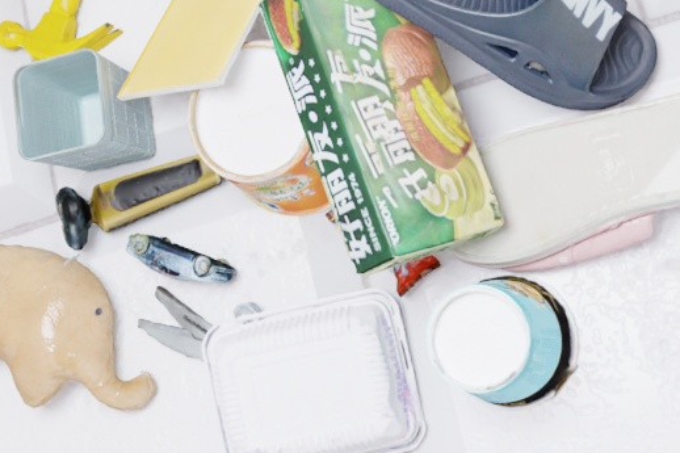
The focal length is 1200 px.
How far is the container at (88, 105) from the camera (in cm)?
111.3
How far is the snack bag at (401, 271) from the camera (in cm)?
102.9
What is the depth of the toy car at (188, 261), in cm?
108.4
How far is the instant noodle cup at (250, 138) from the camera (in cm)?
104.0
